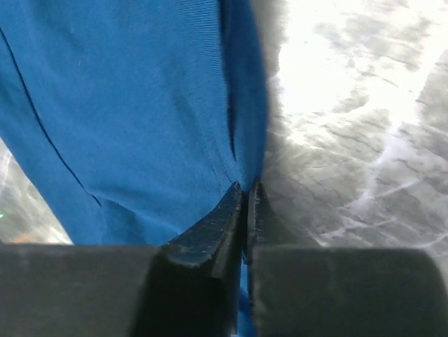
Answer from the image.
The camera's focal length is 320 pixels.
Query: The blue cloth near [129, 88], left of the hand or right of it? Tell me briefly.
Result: I'm going with left.
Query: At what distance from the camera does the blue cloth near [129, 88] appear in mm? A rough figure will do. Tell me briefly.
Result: That's 163 millimetres.
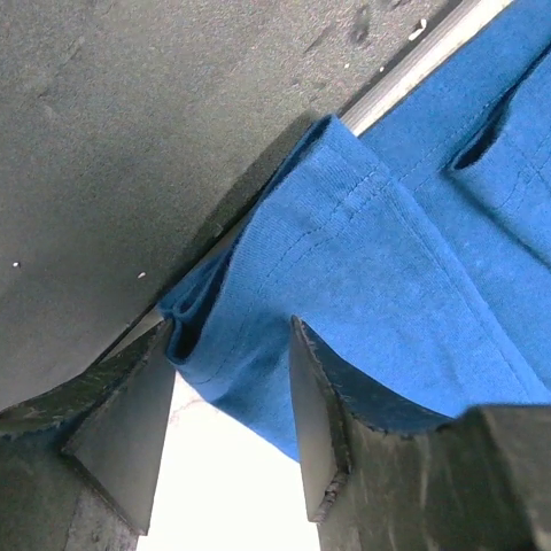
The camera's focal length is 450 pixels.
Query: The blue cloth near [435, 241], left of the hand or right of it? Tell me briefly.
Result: I'm going with right.
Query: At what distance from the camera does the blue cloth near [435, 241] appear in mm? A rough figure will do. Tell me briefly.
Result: That's 140 millimetres.
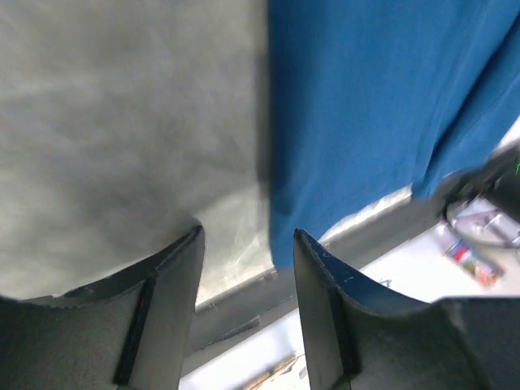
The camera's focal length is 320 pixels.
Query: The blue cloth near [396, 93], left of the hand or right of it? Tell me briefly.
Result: I'm going with right.
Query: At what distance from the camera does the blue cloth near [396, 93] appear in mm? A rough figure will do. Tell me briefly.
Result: That's 151 millimetres.
